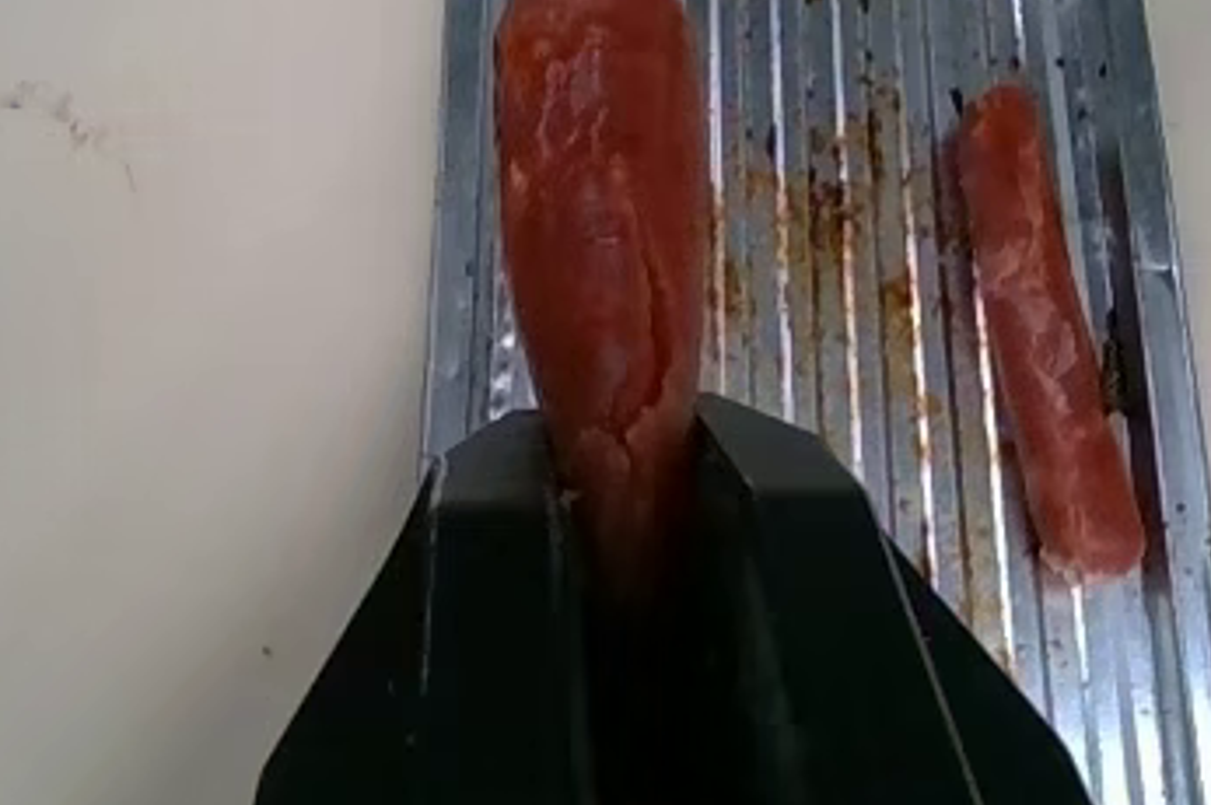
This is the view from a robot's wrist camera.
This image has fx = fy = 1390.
Query: How big is the sausage seen at (1079, 491) along its longest side?
A: 0.15 m B: 0.06 m C: 0.04 m D: 0.09 m
Result: D
Query: How much is the width of the sausage seen at (1079, 491)? No need to be exact.
Result: 0.02 m
Query: distance camera the sausage seen at (1079, 491)
A: 0.66 m B: 0.25 m C: 0.41 m
Result: B
